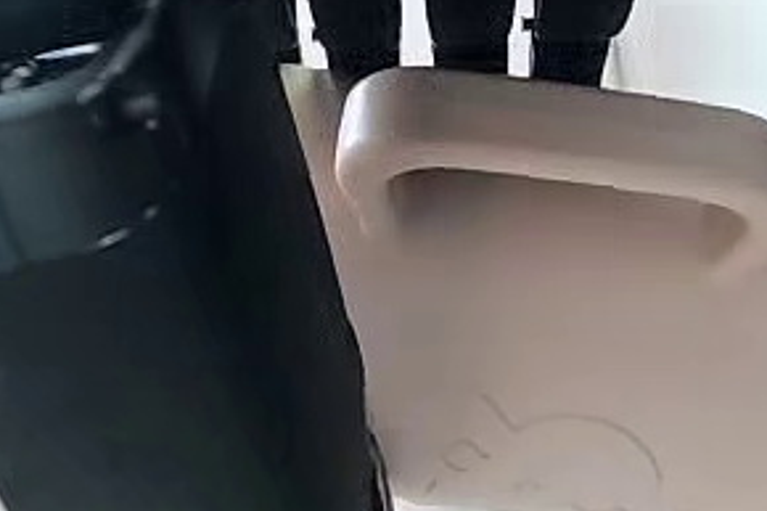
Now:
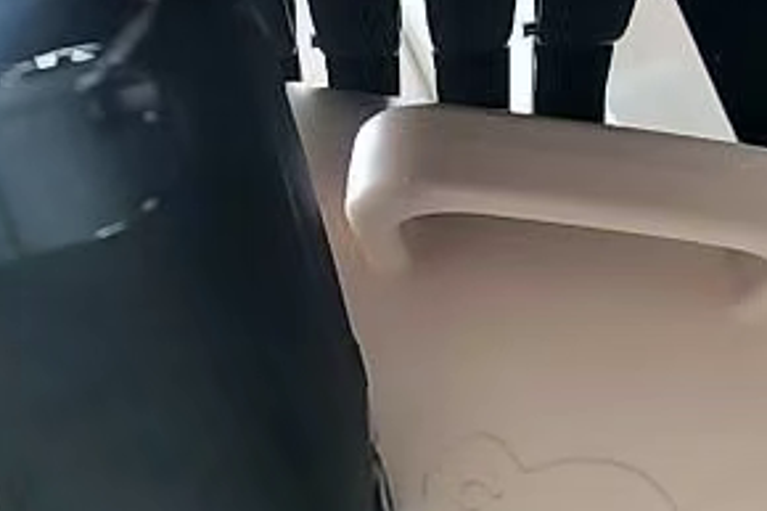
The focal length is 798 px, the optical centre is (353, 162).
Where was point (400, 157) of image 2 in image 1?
moved
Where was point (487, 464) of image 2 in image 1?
moved
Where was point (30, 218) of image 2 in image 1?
moved
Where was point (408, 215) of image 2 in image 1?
moved
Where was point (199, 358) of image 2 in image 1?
on the gripper
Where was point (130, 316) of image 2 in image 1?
on the gripper
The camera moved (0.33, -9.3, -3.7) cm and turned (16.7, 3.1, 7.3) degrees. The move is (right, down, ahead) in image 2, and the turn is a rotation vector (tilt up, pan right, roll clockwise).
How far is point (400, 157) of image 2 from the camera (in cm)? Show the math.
Same point in image 1: it moved, so can't triangulate
Estimated depth ~ 10.0 cm
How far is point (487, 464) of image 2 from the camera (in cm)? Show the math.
Same point in image 1: it moved, so can't triangulate
Estimated depth ~ 10.6 cm
